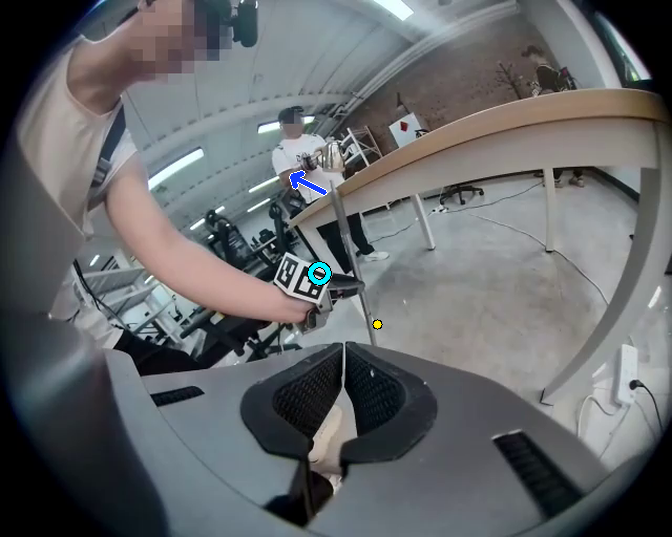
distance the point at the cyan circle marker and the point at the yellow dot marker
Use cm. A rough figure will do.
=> 70
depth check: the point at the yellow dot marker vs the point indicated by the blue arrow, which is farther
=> point indicated by the blue arrow
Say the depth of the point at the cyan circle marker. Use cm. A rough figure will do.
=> 27
